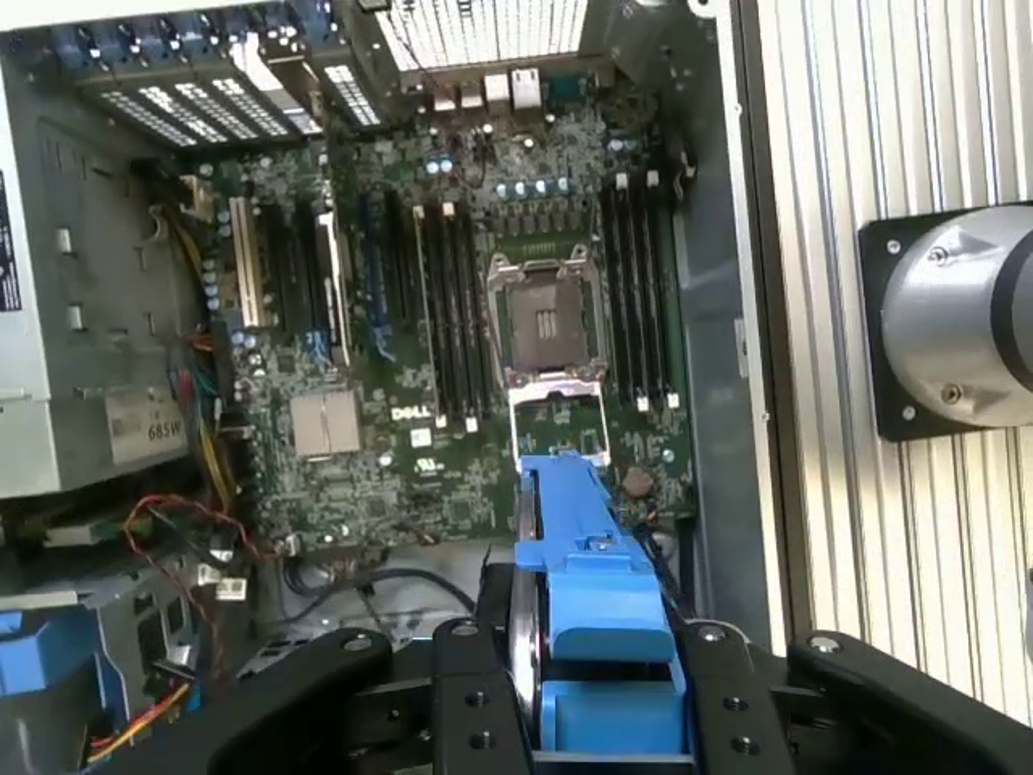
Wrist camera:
(1) Looking at the picture, what's the actual width of the motherboard at (x=443, y=294), in cm? Digits only.
Solution: 31.0
(2) Compute the depth of the motherboard at (x=443, y=294) in camera coordinates. In cm, please. Digits only.
Solution: 43.7
